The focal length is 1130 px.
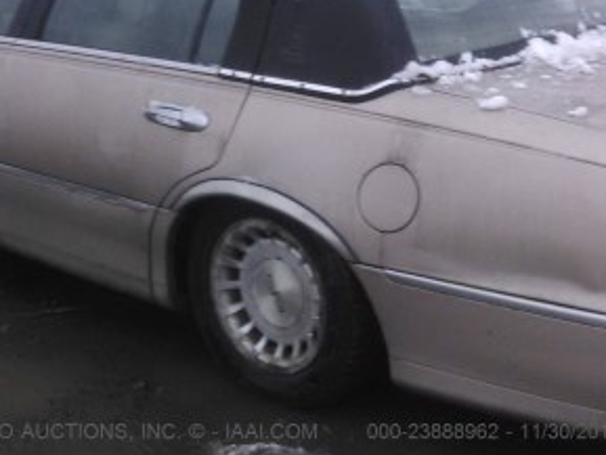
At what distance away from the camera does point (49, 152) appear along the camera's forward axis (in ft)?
12.4

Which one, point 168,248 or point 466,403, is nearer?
point 466,403

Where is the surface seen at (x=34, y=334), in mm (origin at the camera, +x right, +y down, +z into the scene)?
(-950, 377, 4061)

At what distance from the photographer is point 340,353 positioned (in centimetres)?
317

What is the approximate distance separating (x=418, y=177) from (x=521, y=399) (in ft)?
2.02

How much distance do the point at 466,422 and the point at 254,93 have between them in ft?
3.77

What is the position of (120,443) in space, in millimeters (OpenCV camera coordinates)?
(-527, 625, 3326)

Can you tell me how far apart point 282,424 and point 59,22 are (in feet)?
5.29

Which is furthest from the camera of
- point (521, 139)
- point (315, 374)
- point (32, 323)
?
point (32, 323)

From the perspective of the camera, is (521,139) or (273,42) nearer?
(521,139)

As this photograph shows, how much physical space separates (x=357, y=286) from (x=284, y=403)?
0.55m

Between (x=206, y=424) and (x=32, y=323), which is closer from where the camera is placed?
(x=206, y=424)

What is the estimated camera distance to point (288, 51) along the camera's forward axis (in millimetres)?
3243

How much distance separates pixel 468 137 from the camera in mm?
2828

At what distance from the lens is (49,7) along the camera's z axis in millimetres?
3971

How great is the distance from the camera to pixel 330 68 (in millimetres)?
3141

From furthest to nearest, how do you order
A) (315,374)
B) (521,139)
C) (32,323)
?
(32,323)
(315,374)
(521,139)

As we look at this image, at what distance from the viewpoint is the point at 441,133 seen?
2868 millimetres

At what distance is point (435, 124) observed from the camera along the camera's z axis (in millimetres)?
2893

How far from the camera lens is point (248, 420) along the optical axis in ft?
11.2

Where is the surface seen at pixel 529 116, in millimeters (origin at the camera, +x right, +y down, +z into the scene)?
(577, -283, 2836)

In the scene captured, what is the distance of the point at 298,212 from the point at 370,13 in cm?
61

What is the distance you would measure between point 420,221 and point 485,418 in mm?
784
